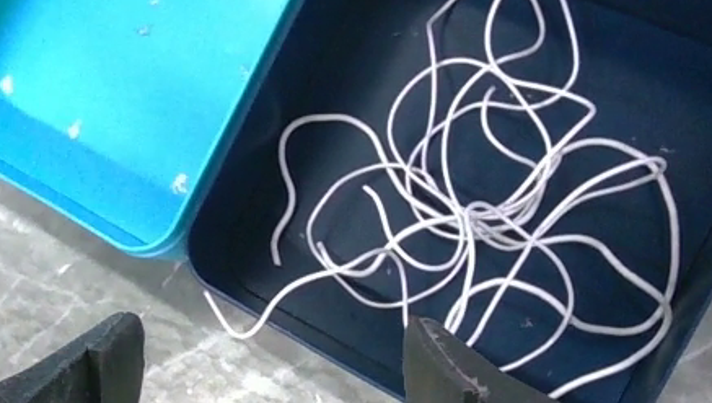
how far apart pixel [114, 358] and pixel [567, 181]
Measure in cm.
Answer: Approximately 23.5 cm.
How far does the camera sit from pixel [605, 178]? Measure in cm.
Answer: Approximately 30.8 cm.
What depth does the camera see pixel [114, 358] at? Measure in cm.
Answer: Approximately 12.0 cm.
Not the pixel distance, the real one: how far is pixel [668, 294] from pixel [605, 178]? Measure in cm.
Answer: Approximately 5.4 cm.
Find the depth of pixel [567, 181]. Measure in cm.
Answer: Approximately 31.1 cm.
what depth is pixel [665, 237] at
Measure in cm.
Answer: Approximately 30.1 cm.
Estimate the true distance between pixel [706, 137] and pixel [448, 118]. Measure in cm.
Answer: Approximately 10.5 cm.
